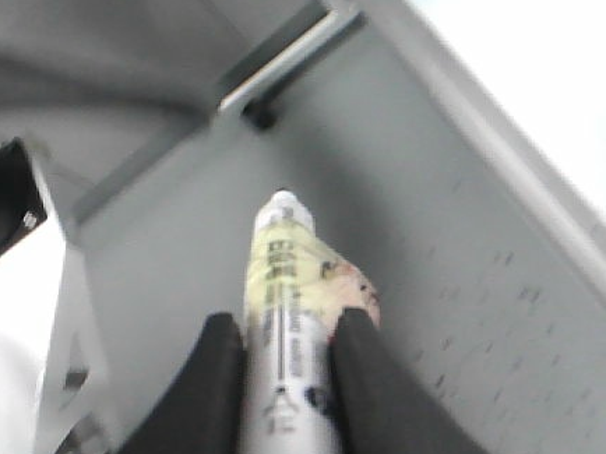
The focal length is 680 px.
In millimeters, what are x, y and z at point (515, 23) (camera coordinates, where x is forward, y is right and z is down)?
(232, 73, -70)

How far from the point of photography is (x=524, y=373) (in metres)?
1.044

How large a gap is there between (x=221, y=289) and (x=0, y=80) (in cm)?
120.5

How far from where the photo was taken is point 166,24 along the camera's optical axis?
3.797 ft

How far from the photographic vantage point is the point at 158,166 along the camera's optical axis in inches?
57.74

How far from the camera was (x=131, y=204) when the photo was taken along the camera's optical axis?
147.4 centimetres

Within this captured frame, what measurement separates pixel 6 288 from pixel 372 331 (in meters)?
0.440

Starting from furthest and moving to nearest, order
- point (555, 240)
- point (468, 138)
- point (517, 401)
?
1. point (517, 401)
2. point (468, 138)
3. point (555, 240)

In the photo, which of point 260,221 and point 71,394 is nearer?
point 260,221

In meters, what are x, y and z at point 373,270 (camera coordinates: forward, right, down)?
(1.201, 0.123, 0.075)

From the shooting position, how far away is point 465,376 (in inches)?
42.57

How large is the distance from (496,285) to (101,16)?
2.508 feet

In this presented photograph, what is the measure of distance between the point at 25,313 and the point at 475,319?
2.553 feet

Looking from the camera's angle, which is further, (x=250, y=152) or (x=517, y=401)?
(x=250, y=152)

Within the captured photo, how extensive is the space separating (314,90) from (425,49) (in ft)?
3.653

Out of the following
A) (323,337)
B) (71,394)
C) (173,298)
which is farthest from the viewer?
(173,298)

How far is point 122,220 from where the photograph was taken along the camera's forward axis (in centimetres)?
147.0

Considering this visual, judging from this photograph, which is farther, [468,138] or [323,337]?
[468,138]

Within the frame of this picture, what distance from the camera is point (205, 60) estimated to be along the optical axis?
1.269 meters

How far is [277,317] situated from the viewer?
108mm

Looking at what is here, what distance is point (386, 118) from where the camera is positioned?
1.279 m

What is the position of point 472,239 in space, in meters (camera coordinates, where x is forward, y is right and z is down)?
(1.139, 0.279, 0.020)

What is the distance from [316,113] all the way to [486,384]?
0.599 m
